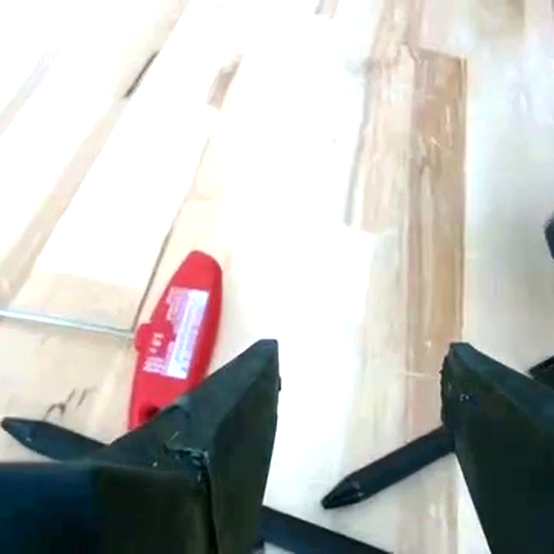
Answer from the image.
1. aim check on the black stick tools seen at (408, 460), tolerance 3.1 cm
no
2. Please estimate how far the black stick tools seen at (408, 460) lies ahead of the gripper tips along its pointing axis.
The black stick tools seen at (408, 460) is 4.6 cm ahead.
